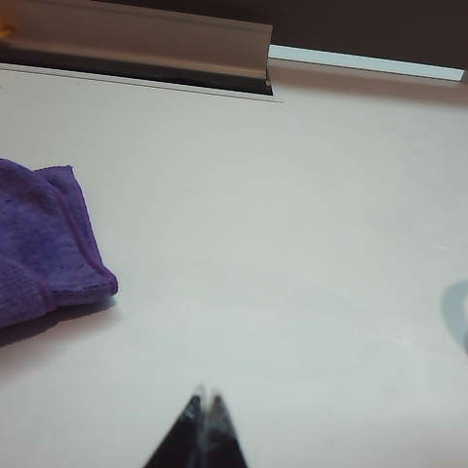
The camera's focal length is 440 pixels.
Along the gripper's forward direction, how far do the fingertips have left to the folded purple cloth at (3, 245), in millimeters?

~167 millimeters

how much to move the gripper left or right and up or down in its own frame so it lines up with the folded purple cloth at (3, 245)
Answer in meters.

0.14 meters to the left, then 0.06 meters down

